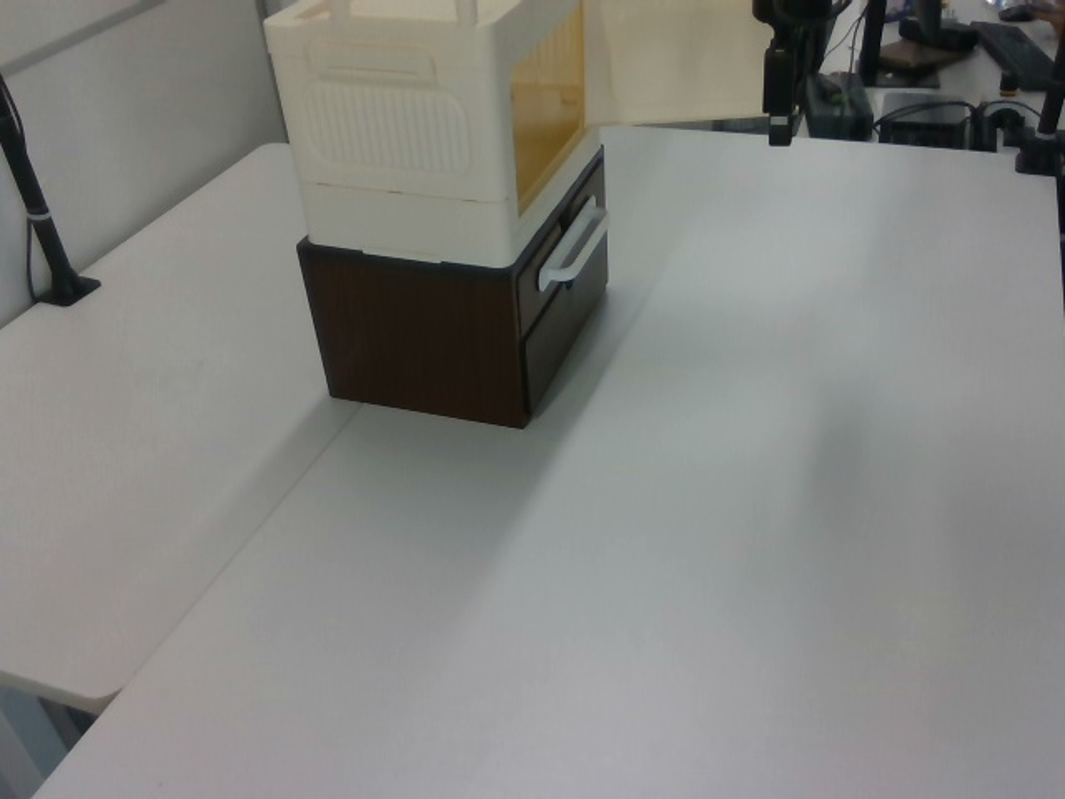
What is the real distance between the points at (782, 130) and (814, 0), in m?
0.123
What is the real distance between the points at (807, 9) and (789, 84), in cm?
6.9
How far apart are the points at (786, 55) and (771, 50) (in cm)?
1.5
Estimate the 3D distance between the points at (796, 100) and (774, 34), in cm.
13.2
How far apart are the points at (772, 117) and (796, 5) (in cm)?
10.6
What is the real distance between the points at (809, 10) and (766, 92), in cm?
8.1
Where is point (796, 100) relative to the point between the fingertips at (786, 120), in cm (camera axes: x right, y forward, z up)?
1.7, 2.7, 2.9
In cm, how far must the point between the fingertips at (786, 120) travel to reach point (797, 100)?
4.3
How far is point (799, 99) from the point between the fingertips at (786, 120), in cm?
4.4
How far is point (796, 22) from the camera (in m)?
0.956
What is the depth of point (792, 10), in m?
0.950
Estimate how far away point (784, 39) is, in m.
0.968
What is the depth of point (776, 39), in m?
0.970
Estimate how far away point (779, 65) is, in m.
0.954
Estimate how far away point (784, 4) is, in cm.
94.7
